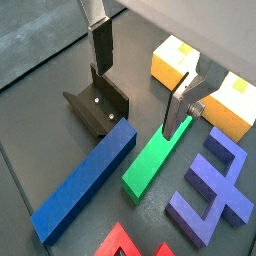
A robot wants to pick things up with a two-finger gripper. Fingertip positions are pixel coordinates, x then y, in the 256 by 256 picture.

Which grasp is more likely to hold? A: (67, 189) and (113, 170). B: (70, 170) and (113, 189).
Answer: B

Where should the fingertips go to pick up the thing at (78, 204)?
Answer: [[85, 153], [102, 205]]

